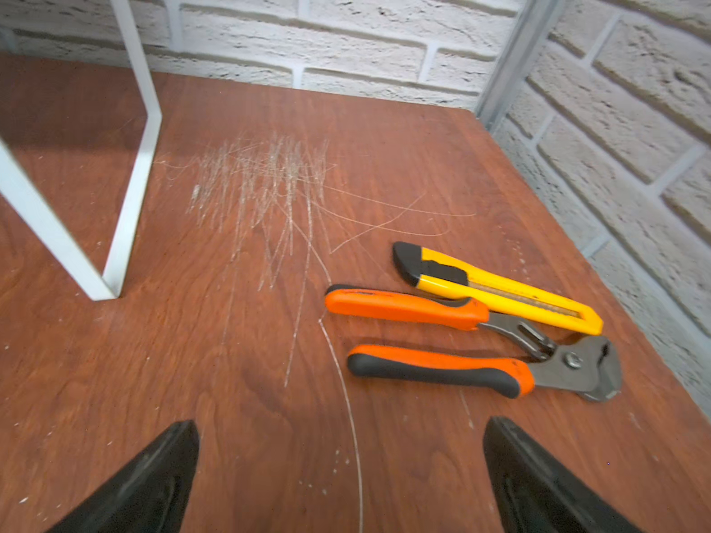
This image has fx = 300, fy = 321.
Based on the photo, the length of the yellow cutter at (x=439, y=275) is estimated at 16.3 centimeters.
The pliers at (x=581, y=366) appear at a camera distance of 19.9 centimeters.
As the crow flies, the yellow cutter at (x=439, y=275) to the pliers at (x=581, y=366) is 10.5 centimeters.
